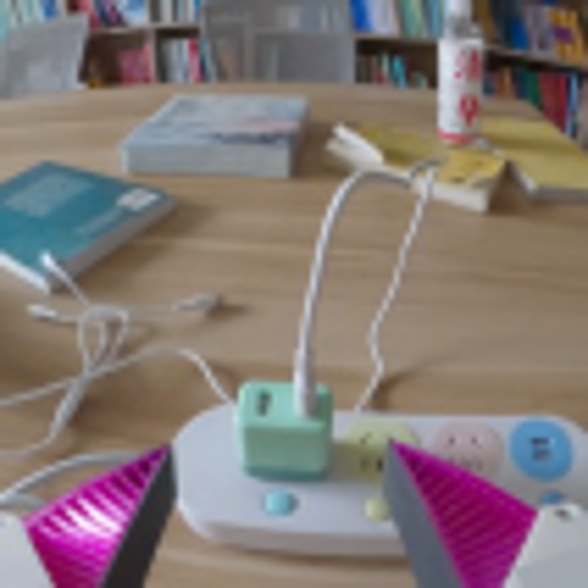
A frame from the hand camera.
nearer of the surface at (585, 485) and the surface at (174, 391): the surface at (585, 485)
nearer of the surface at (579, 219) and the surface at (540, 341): the surface at (540, 341)
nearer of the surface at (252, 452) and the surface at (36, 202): the surface at (252, 452)
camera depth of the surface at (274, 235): 45.1 centimeters
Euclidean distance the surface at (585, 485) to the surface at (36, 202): 54.7 centimeters
